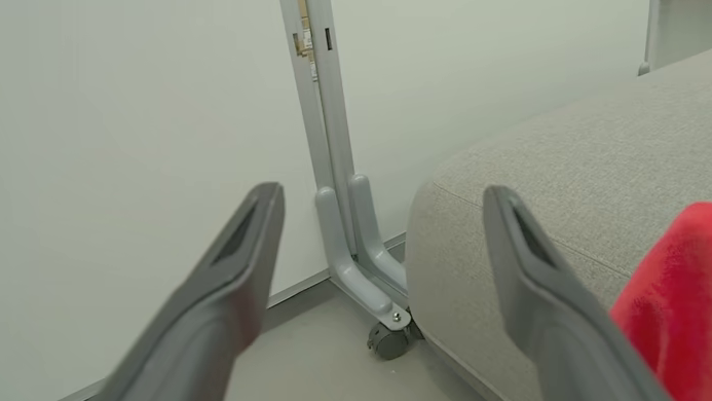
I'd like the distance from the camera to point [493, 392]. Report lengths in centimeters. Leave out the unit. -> 59.8
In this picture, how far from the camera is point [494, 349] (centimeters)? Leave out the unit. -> 56.2
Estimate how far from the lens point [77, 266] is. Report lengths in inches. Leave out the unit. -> 27.3
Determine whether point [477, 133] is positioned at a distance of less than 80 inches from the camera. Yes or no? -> yes
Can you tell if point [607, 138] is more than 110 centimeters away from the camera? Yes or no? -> no
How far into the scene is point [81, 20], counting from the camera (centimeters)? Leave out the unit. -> 60.3
